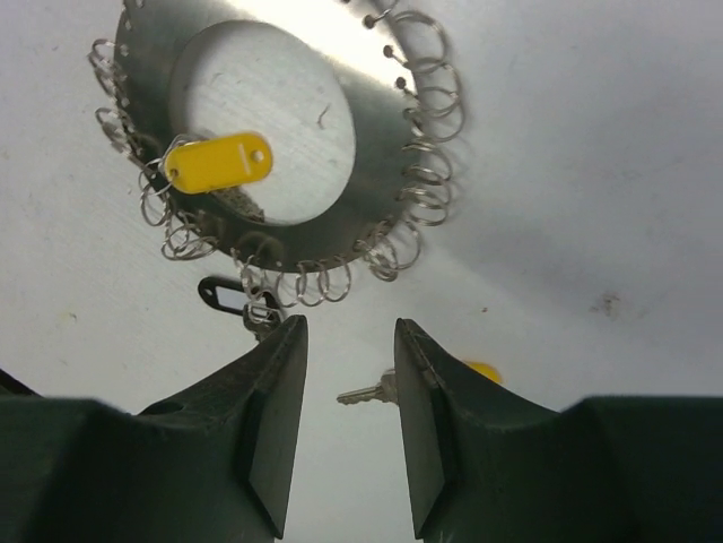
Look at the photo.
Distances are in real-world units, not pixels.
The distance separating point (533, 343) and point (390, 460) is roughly 0.120 meters.
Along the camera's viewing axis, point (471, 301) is 0.206 meters out.
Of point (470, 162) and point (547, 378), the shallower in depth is point (470, 162).
